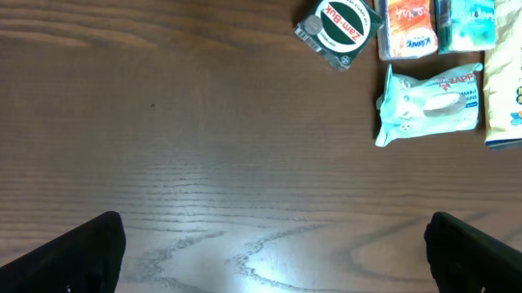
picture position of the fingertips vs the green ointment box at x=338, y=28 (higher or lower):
lower
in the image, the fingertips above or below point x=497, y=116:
below
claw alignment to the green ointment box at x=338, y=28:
right: 0.06 meters / up: 0.02 meters
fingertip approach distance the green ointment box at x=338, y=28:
0.23 meters
